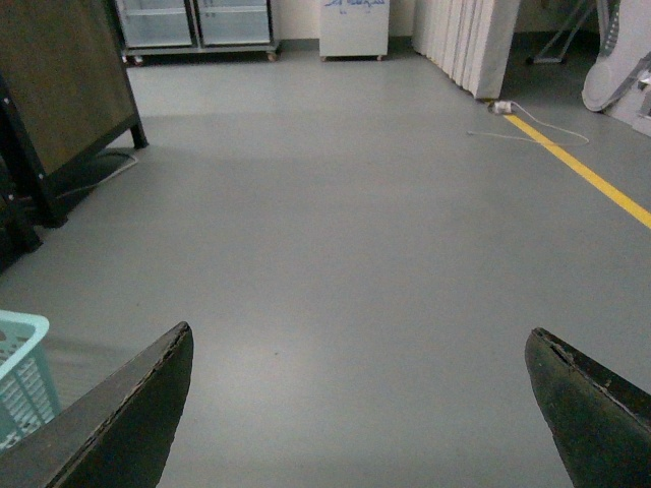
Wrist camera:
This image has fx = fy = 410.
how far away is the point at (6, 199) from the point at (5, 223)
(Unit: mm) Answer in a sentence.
The distance is about 61 mm.
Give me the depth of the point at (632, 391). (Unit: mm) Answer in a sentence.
The camera is 75 mm from the point at (632, 391).
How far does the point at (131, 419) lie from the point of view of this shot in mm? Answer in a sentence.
That's 73 mm.
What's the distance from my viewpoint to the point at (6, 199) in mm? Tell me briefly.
Maybe 1005 mm.
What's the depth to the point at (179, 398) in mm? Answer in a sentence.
It's 90 mm away.
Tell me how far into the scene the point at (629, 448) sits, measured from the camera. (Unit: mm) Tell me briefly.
Looks like 70 mm.
